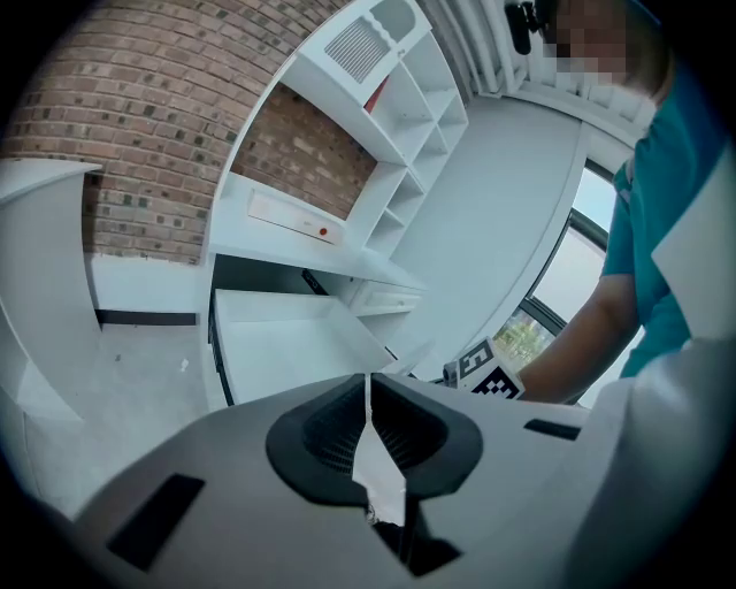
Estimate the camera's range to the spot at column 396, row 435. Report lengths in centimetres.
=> around 7.5 cm
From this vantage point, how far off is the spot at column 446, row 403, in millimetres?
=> around 61 mm
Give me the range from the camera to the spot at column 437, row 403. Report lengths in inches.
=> around 2.4 in
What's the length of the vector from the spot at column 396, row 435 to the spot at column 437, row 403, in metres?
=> around 0.035 m
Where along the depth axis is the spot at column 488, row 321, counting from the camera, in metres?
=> around 1.026 m
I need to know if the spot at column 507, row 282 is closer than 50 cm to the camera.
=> nope
